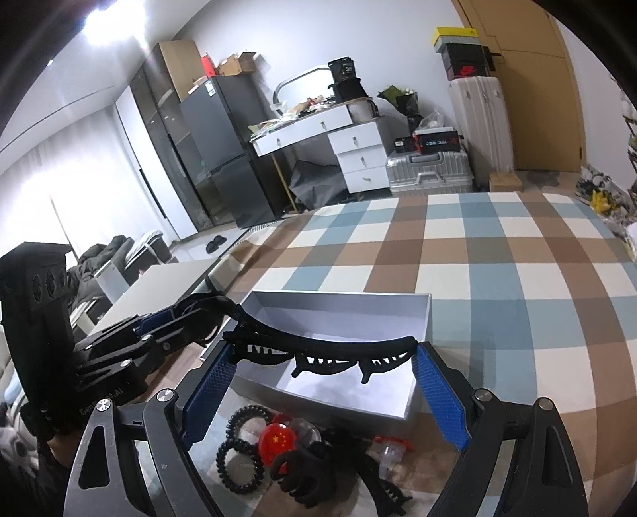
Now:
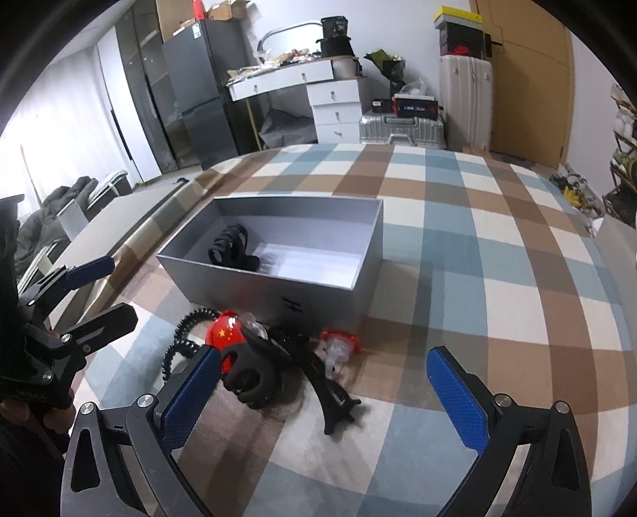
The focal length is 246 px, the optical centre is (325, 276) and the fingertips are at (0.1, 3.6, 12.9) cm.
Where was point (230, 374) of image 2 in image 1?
[286, 479]
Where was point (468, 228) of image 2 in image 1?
[515, 289]
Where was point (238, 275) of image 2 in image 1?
[290, 396]
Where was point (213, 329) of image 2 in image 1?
[266, 435]
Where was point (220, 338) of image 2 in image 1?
[274, 444]
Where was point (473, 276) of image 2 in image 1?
[523, 349]
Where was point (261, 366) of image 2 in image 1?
[316, 473]
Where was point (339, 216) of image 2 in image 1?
[386, 311]
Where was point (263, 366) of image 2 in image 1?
[318, 473]
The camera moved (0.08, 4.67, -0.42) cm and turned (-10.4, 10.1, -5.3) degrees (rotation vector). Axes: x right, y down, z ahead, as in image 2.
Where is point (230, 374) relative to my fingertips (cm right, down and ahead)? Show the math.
Same point in image 1: (286, 479)
Lens distortion: too large to triangulate
Estimated depth ≈ 13.7 cm
Right of the camera ≈ -6.0 cm
Down from the camera ≈ 6.2 cm
Offset = (right, down, depth) − fingertips = (-6.0, 6.2, 13.7) − (0.1, 3.6, 12.9) = (-6.1, 2.6, 0.8) cm
If I closed now, would that point be between the fingertips? no
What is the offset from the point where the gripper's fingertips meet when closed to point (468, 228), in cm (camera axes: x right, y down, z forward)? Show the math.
Same point in image 1: (515, 289)
Lens distortion: too large to triangulate
Estimated depth ≈ 24.3 cm
Right of the camera ≈ 16.4 cm
Down from the camera ≈ -5.5 cm
Offset = (right, down, depth) − fingertips = (16.4, -5.5, 24.3) − (0.1, 3.6, 12.9) = (16.3, -9.1, 11.4) cm
If I closed now, would that point be between the fingertips? no
